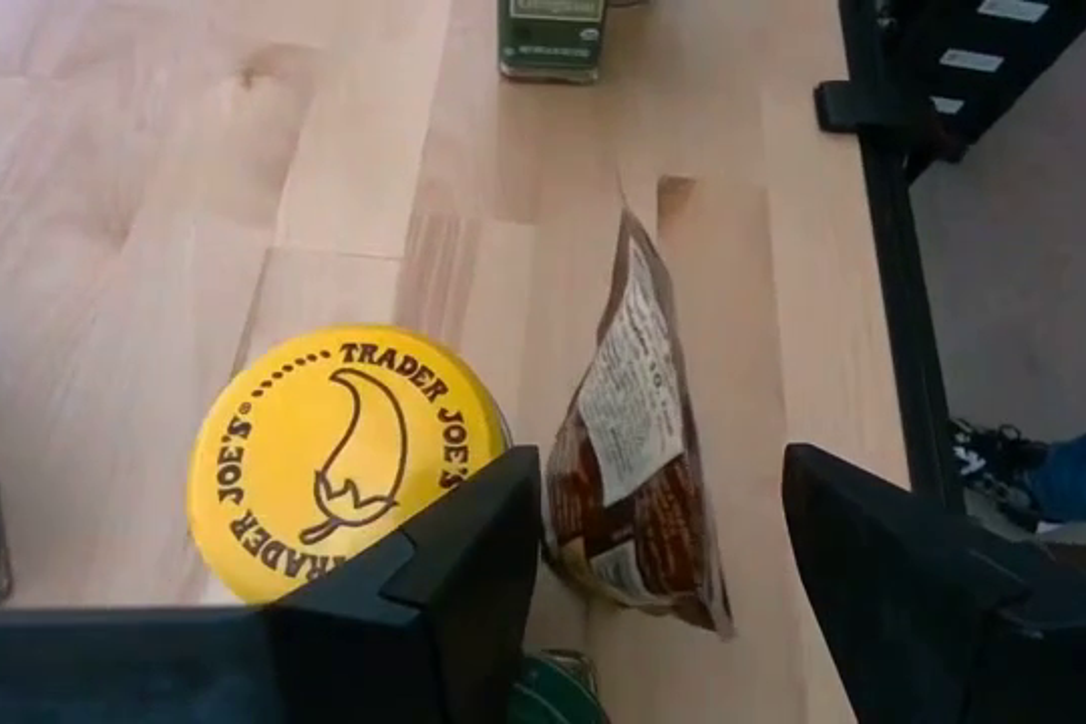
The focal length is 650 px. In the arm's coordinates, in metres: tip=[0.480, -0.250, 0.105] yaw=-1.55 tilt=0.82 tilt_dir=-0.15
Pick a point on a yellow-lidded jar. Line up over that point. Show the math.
Yellow-lidded jar: at (348, 463)
Going straight down, the gripper lands at: (570, 576)
Offset right in the picture ≈ -0.049 m
Offset up in the picture ≈ 0.000 m
Picture right, in the arm's axes = (cos(yaw), sin(yaw)) = (cos(-1.55), sin(-1.55)) = (0.021, -1.000)
Picture up, in the arm's axes = (-sin(yaw), cos(yaw)) = (1.000, 0.021)
Move = offset right × picture right + offset up × picture up = -0.049 × (0.021, -1.000) + 0.000 × (1.000, 0.021) = (-0.001, 0.049) m
Target = tip + move = (0.480, -0.250) + (-0.001, 0.049) = (0.479, -0.201) m
Length of the move = √((-0.001)² + 0.049²) = 0.049 m
Lined up to begin with (within 0.02 m)? 0.049 ≥ 0.02, so no
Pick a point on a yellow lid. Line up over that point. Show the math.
Yellow lid: at (457, 435)
Going straight down, the gripper lands at: (570, 576)
Offset right in the picture ≈ -0.033 m
Offset up in the picture ≈ 0.005 m
Picture right, in the arm's axes = (cos(yaw), sin(yaw)) = (cos(-1.55), sin(-1.55)) = (0.021, -1.000)
Picture up, in the arm's axes = (-sin(yaw), cos(yaw)) = (1.000, 0.021)
Move = offset right × picture right + offset up × picture up = -0.033 × (0.021, -1.000) + 0.005 × (1.000, 0.021) = (0.004, 0.033) m
Target = tip + move = (0.480, -0.250) + (0.004, 0.033) = (0.484, -0.217) m
Length of the move = √(0.004² + 0.033²) = 0.033 m
Lined up to begin with (within 0.02 m)? 0.033 ≥ 0.02, so no
